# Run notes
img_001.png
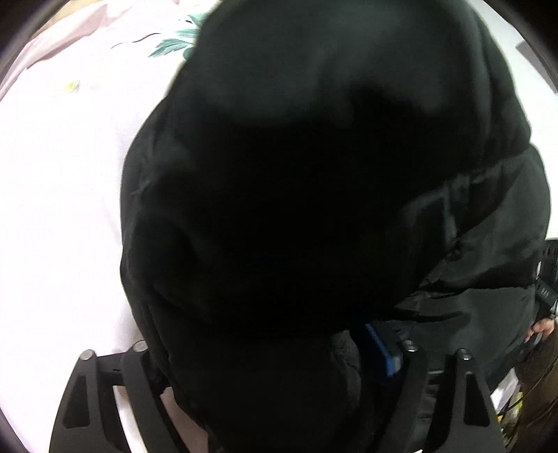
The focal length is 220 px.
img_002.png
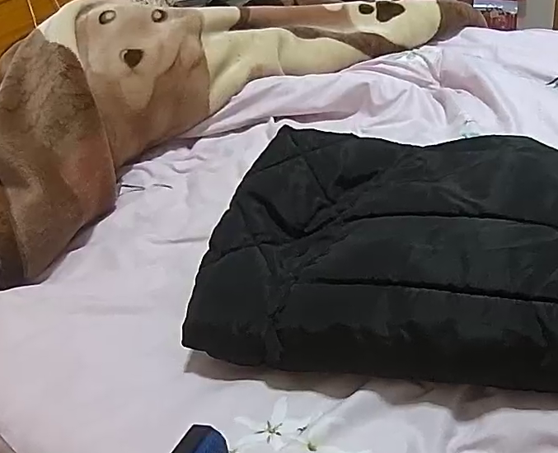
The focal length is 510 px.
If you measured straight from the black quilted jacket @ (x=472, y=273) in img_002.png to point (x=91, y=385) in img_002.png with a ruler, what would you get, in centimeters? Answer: Approximately 34.5 cm.
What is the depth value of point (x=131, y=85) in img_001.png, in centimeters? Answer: Its depth is about 9.9 cm.
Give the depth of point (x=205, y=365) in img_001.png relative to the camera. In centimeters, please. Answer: Point (x=205, y=365) in img_001.png sits about 6.0 cm away.
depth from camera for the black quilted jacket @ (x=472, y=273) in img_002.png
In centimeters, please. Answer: 35.6 cm or so.
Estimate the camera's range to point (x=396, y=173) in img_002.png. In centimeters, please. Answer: Depth: 48.2 cm.
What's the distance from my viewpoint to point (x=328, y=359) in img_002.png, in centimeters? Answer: Roughly 38.5 cm.
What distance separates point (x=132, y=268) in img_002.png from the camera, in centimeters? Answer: Looks like 59.9 cm.
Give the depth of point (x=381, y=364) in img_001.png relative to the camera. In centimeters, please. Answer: 6.4 cm.
